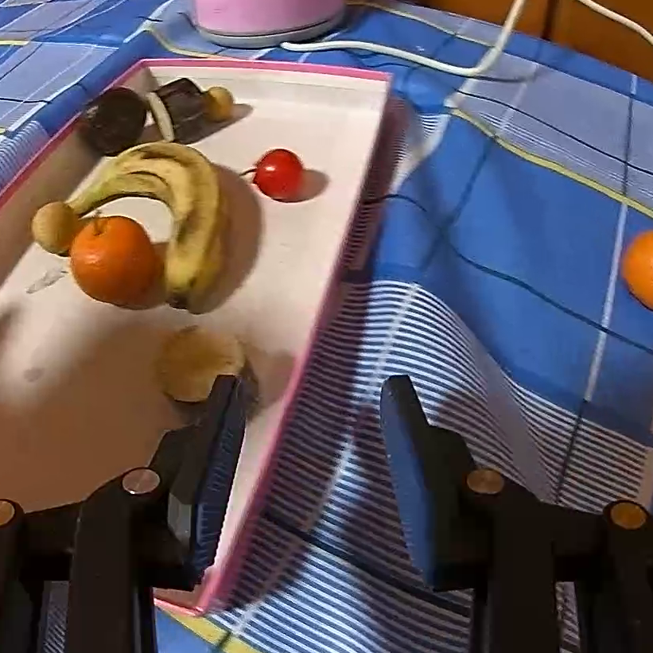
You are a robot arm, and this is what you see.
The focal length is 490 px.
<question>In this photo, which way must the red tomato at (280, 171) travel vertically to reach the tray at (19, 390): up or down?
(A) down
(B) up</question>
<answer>A</answer>
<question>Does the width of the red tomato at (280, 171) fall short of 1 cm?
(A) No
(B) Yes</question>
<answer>A</answer>
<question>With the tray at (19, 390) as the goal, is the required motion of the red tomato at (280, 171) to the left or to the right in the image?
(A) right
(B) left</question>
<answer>B</answer>
